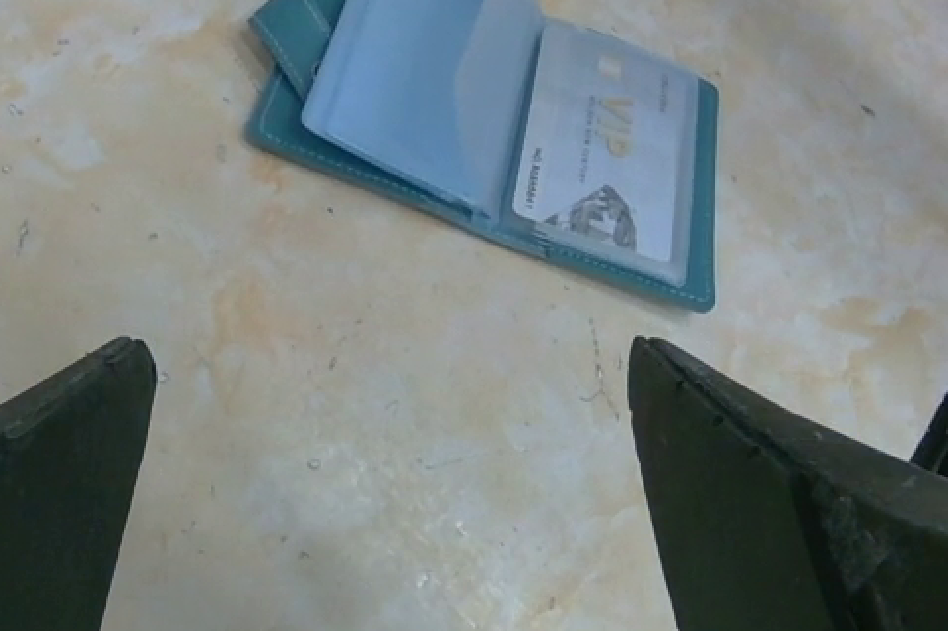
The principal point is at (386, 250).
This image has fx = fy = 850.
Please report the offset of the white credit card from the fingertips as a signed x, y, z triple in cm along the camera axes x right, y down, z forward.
[7.0, -3.7, 12.8]

